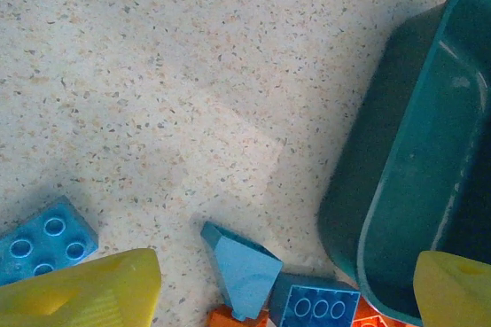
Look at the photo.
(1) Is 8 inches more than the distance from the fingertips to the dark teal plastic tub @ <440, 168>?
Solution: No
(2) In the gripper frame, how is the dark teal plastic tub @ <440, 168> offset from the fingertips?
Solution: 5.6 inches to the right / 3.7 inches down / 8.2 inches forward
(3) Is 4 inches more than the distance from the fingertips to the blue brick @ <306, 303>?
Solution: No
